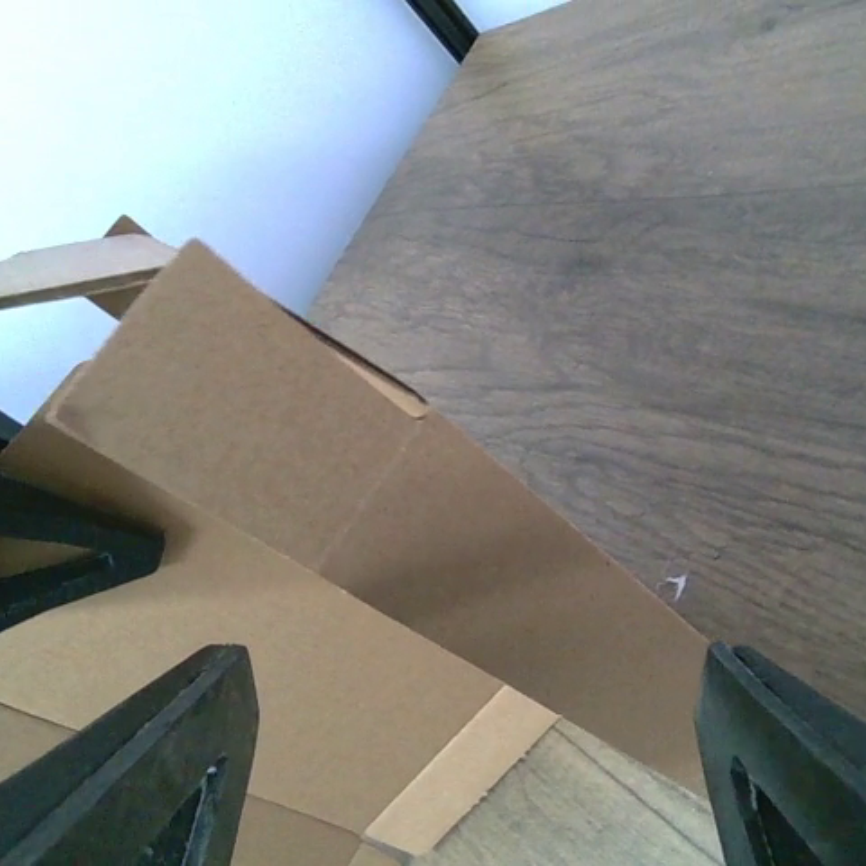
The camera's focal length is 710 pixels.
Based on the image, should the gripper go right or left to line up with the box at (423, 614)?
left
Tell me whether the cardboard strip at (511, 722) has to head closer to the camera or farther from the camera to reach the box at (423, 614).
closer
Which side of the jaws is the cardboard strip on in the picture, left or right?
right
